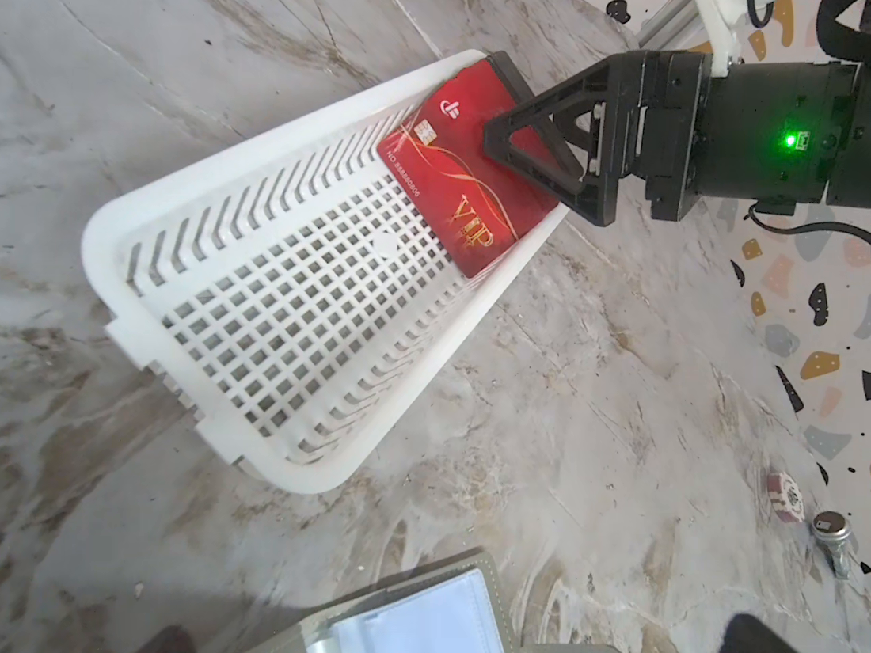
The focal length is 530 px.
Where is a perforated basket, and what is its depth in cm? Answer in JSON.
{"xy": [101, 248], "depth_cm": 15.0}
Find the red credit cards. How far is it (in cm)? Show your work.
Pixel: (445, 183)
Opposite edges: (434, 93), (529, 231)
Size in pixels = √((529 − 434)² + (231 − 93)²) = 168 px
Physical size ≈ 8.5 cm
Distance from the camera = focal length × physical size / size in pixels = 530 × 8.5 / 168 = 26.8 cm
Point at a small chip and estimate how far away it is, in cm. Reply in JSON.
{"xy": [785, 491], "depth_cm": 43.8}
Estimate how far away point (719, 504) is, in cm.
38.6
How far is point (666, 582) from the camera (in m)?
0.318
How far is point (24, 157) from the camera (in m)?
0.183
